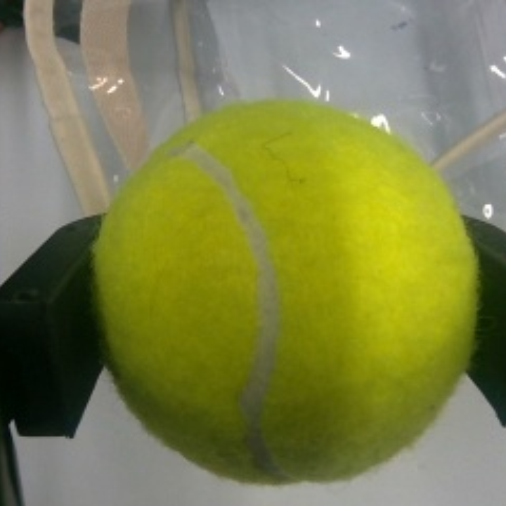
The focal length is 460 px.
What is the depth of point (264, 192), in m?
0.069
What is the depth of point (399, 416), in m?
0.069
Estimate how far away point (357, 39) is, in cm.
32.7
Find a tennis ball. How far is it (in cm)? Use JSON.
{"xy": [285, 258], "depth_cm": 6.5}
